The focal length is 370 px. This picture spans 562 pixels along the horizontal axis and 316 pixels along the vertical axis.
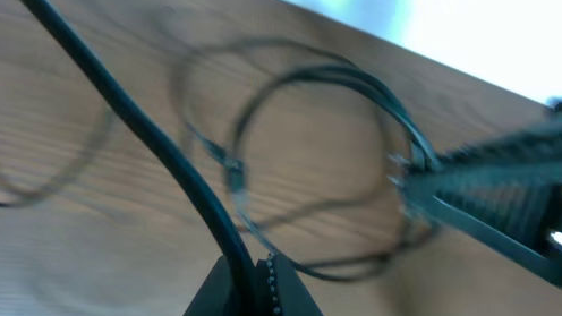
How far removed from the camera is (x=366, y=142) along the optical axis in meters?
0.59

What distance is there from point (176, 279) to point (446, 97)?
0.59 metres

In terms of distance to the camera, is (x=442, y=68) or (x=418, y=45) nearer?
(x=418, y=45)

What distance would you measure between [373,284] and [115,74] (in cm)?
44.3

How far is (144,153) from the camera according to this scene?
411 millimetres

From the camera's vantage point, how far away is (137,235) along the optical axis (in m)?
0.39

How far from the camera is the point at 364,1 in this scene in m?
0.57

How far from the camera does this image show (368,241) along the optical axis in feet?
1.80

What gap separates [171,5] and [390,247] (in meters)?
0.46

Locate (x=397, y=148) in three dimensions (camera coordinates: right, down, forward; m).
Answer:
(0.189, -0.015, 0.619)

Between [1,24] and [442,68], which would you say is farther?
[442,68]

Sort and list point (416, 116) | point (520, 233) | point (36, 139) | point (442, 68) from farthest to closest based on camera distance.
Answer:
point (442, 68) → point (416, 116) → point (36, 139) → point (520, 233)

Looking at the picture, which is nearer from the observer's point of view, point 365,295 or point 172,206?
point 172,206

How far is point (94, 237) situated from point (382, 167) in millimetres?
423

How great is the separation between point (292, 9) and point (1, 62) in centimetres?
39.7

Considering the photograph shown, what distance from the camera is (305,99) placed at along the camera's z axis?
54.4 centimetres

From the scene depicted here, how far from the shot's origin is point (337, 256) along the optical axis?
51.6 cm

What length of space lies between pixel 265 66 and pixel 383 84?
0.743ft

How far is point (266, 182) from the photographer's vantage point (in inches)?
19.06

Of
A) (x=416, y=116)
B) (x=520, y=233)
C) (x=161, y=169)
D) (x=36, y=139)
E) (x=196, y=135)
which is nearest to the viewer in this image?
(x=520, y=233)

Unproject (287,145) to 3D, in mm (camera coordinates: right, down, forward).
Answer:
(8, -18, 511)

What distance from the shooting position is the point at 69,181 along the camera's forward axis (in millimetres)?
366

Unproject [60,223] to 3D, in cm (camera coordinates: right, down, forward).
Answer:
(-22.2, 6.6, 35.5)
